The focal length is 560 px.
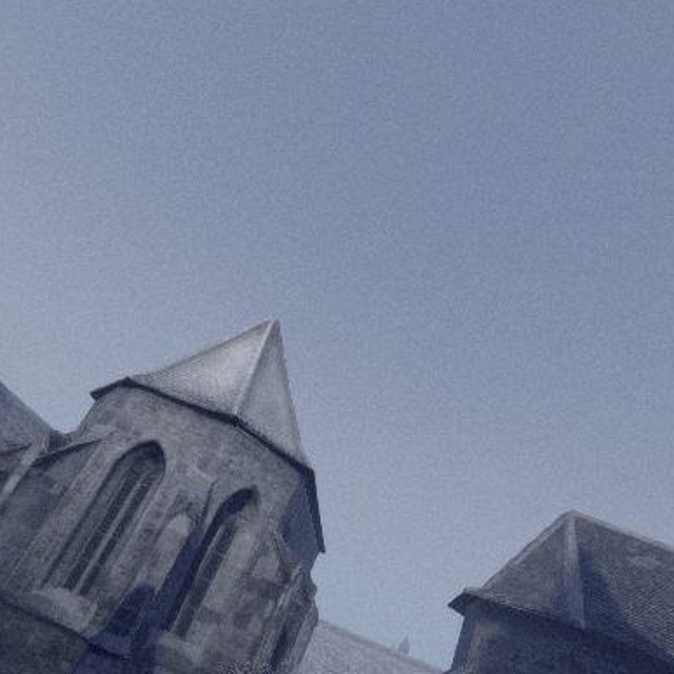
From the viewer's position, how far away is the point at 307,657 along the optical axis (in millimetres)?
60861

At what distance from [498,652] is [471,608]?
2927 mm

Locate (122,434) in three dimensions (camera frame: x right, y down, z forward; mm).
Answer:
(-5028, 2411, 13438)

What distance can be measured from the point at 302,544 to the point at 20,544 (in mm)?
9056

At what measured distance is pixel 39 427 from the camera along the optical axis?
3009 cm

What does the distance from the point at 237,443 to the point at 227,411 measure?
81 cm

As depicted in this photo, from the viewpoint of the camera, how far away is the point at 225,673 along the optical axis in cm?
1217

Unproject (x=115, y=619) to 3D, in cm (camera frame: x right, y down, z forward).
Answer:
(-412, 538, 1045)

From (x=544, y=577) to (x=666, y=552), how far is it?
561cm

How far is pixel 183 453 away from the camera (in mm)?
13278

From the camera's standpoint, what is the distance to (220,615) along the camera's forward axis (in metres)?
12.7

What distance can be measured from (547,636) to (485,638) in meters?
2.06

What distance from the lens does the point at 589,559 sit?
18.0 meters

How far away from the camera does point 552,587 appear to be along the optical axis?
666 inches

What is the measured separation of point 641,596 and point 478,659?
18.4 ft

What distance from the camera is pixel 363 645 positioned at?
65043mm

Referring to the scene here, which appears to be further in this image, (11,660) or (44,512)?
(44,512)

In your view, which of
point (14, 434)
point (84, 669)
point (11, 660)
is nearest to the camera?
point (84, 669)

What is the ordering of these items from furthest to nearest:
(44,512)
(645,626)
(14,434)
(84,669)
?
1. (14,434)
2. (645,626)
3. (44,512)
4. (84,669)

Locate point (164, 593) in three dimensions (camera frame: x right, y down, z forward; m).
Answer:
(-3.68, 5.61, 11.97)

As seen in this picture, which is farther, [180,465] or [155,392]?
[155,392]

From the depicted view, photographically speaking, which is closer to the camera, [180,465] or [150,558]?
[150,558]

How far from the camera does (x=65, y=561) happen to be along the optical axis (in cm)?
1220
